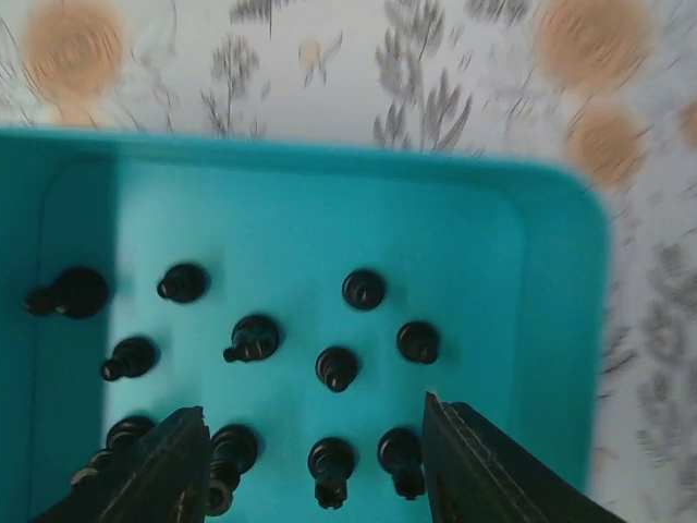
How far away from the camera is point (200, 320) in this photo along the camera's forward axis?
0.572ft

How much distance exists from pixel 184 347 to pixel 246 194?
6.3 centimetres

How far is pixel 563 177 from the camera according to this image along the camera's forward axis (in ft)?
0.410

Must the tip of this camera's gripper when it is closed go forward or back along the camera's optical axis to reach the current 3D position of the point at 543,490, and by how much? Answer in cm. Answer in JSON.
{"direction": "back", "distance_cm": 3.4}

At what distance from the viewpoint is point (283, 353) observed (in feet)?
0.578

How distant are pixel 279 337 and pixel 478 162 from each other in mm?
97

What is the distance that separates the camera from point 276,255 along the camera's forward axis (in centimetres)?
17.5

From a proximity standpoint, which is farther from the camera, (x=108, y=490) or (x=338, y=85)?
(x=338, y=85)

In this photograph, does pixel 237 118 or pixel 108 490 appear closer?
pixel 108 490

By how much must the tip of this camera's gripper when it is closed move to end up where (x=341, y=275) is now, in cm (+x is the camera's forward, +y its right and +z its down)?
(8.1, 0.2, -3.0)

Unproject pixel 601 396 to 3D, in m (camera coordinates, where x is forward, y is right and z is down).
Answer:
(0.185, 0.097, 0.052)

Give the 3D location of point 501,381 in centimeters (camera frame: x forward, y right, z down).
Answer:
(18.0, 5.7, 4.5)

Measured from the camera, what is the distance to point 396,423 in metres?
0.179

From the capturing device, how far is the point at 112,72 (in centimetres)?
17.2

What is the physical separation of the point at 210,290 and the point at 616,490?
17.5cm

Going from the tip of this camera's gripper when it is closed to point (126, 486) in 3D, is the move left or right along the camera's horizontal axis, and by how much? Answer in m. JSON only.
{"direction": "left", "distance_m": 0.024}

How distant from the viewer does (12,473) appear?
0.535 ft

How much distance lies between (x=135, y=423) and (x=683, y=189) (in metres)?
0.224

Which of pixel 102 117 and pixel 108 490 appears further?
pixel 102 117

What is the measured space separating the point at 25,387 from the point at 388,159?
0.158 meters

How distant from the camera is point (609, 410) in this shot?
0.185 metres

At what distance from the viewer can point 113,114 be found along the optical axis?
6.79 inches

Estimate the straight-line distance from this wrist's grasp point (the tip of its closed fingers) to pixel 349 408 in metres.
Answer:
0.086

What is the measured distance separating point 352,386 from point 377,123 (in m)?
0.099

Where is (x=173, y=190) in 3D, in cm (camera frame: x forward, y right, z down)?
(17.2, -6.6, -2.7)
